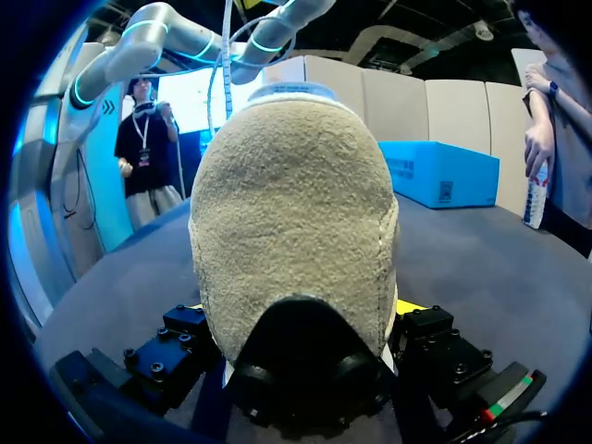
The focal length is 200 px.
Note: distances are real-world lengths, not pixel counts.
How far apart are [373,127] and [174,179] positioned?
196.4 centimetres

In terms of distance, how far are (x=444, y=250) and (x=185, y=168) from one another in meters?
2.107

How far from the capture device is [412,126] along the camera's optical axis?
1804mm

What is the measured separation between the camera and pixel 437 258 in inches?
7.25

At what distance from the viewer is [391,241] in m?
0.060

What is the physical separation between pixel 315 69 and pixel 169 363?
2.091 meters

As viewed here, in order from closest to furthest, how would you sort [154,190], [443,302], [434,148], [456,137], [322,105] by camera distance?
[322,105], [443,302], [434,148], [154,190], [456,137]

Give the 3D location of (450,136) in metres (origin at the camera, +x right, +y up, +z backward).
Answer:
(1.607, 1.033, -1.587)

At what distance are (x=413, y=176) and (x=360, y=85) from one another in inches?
75.50

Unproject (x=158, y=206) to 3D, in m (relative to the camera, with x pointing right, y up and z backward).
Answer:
(-0.978, 0.136, -0.985)

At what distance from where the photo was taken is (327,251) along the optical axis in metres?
0.056

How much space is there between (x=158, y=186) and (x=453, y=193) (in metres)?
1.440

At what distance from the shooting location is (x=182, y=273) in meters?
0.177

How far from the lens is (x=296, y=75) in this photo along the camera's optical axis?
144.2 cm

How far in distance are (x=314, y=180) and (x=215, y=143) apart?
0.038 metres

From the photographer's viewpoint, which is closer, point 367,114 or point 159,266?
point 159,266

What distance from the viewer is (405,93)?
1653 mm

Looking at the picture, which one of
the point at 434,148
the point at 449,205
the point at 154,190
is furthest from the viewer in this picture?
the point at 154,190

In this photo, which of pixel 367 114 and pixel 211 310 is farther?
pixel 367 114

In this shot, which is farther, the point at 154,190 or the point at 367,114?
the point at 367,114

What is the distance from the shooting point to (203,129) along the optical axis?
1446 mm

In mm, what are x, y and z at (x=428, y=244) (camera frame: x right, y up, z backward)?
(154, -22, -216)

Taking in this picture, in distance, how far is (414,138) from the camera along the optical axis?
1859mm
